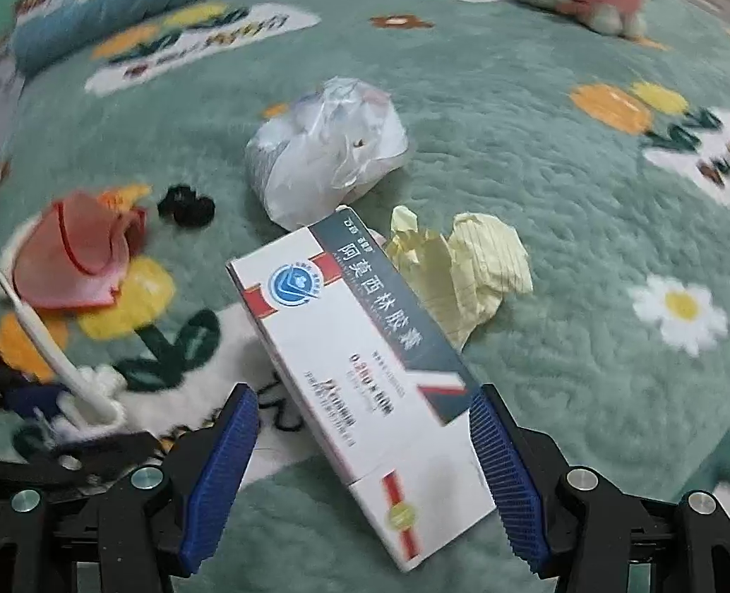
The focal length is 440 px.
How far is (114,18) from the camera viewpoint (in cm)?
57.9

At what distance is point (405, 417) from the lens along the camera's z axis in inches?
5.96

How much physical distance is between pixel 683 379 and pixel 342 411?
188 millimetres

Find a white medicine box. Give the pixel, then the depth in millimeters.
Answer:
(361, 364), 160 millimeters

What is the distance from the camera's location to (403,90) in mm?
383

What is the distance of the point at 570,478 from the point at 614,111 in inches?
16.17

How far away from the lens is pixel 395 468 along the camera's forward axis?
0.144 metres

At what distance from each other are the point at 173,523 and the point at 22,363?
10.00 inches

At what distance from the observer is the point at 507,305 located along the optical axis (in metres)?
0.231

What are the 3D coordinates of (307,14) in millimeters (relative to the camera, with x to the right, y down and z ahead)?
(-85, -419, 547)

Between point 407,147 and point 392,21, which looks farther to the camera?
point 392,21

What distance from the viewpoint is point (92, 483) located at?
134 mm

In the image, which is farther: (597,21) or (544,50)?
(597,21)

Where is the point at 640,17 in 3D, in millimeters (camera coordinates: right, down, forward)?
(433, -430, 472)

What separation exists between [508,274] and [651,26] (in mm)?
747

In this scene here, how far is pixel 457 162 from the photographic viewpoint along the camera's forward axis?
306 millimetres

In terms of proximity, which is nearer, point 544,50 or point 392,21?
point 544,50

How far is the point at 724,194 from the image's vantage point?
0.283 m
